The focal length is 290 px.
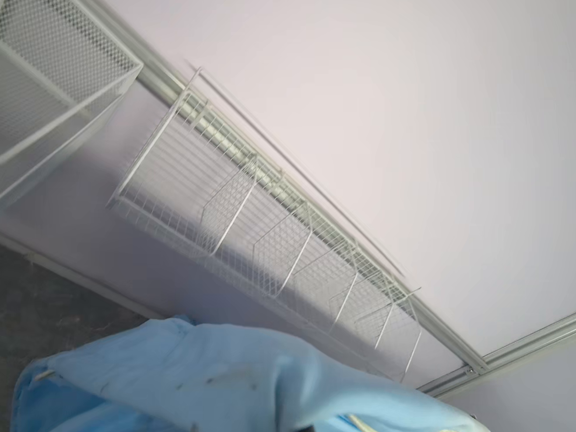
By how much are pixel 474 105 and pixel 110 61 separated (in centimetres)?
47.9

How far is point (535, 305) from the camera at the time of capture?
727 mm

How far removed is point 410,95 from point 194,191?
1.126 feet

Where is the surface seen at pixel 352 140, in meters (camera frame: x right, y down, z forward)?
(0.093, -0.102, 0.450)

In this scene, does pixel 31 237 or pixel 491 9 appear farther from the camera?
pixel 31 237

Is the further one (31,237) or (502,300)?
(502,300)

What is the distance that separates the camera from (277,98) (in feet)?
1.33

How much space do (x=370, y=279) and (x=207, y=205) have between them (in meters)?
0.36

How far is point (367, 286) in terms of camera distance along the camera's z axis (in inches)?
25.21

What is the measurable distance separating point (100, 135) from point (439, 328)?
2.587 ft

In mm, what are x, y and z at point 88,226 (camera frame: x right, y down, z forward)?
(-348, 18, 486)

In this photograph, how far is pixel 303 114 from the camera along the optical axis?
1.382 ft

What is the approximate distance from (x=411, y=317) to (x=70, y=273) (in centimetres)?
74.1

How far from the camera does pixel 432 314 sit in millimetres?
687

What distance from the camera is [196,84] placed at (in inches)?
15.14

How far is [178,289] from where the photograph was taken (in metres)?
0.59

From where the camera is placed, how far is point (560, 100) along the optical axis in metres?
0.46

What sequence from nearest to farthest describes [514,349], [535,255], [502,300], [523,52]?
[523,52] → [535,255] → [502,300] → [514,349]

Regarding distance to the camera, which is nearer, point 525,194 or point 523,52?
point 523,52

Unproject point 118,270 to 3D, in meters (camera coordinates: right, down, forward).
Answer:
(-0.328, 0.099, 0.540)

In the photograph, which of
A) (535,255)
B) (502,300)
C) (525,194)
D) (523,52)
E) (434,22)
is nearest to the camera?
(434,22)

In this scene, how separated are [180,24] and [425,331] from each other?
80.5 cm

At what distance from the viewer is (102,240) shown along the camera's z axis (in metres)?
0.50
